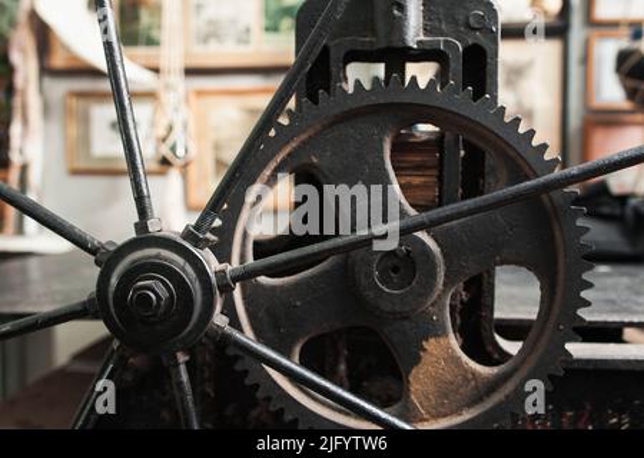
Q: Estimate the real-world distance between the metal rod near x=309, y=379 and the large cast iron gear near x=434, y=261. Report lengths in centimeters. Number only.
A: 20
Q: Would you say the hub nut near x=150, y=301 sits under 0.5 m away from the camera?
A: No
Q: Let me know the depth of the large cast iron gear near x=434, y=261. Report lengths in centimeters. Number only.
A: 114
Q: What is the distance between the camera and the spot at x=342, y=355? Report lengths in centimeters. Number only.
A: 125
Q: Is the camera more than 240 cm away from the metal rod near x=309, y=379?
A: No
